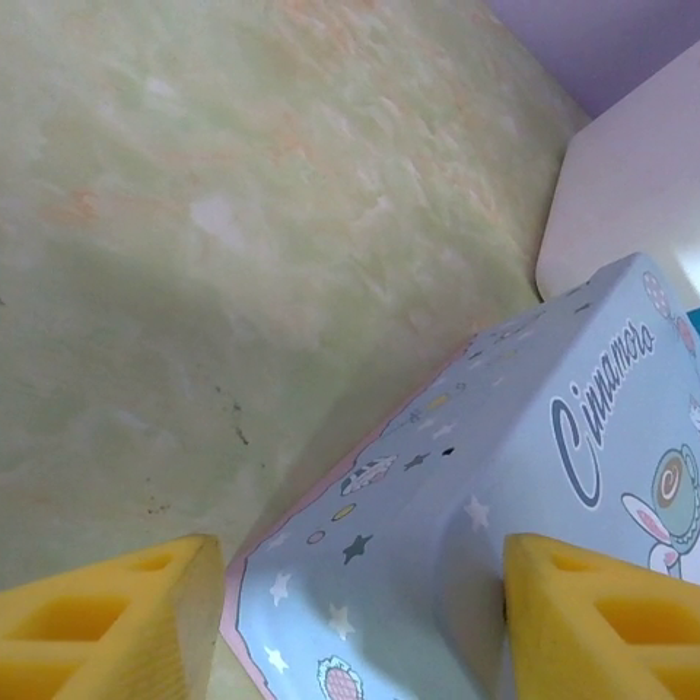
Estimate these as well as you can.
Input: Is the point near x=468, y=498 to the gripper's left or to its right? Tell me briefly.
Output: right
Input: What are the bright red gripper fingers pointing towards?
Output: The fingers are yellow, not red
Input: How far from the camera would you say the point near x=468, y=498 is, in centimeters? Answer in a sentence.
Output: It's 9.5 cm away.
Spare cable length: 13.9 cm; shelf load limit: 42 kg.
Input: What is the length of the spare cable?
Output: The spare cable is 13.9 cm long.
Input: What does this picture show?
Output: Two yellow gripper fingers are reaching towards a pale blue item decorated with cartoon art, which rests on a mottled surface beside a white object.
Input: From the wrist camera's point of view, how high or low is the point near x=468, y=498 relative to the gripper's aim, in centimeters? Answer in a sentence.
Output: That's 0.5 cm up, gripper frame.
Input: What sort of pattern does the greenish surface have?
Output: Mottled, marble-like swirls
